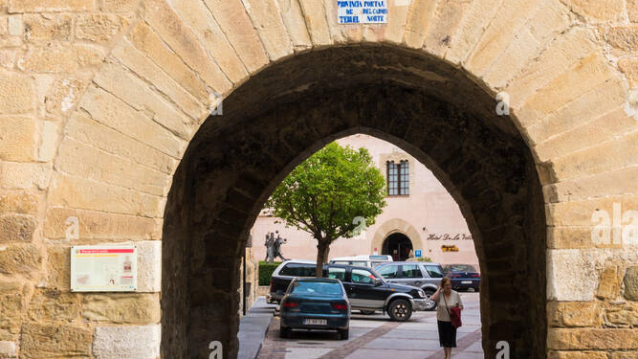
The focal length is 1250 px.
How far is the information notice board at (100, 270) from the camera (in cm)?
693.0
